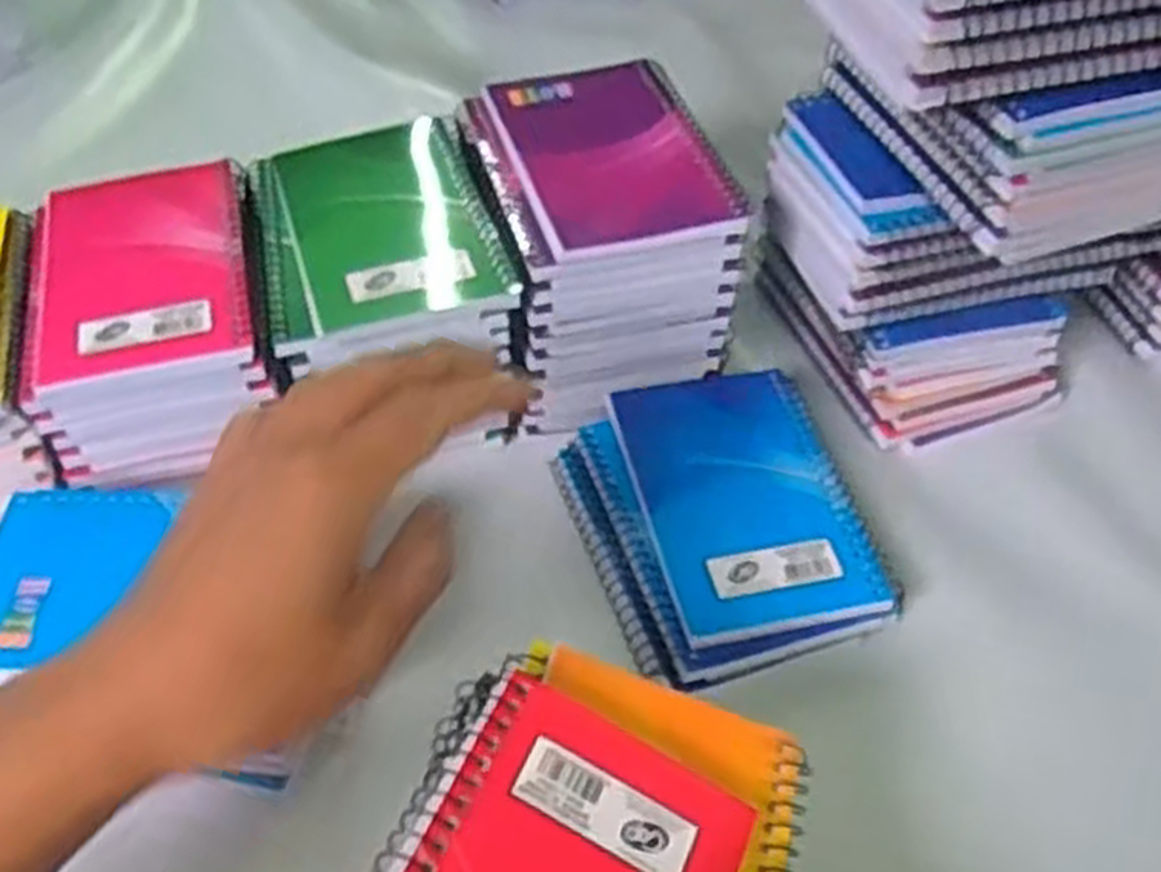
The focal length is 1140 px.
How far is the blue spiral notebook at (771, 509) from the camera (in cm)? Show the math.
Edges: (710, 378), (795, 629)
Actual size ≈ 11.0 cm
Size in the image = √((795 - 710)² + (629 - 378)²) = 265 px
Depth = focal length × actual size / size in the image = 1140 × 11.0 / 265 = 47.3 cm
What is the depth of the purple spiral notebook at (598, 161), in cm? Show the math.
Edges: (484, 89), (744, 225)
Actual size ≈ 12.8 cm
Size in the image = √((744 - 484)² + (225 - 89)²) = 293 px
Depth = focal length × actual size / size in the image = 1140 × 12.8 / 293 = 49.8 cm
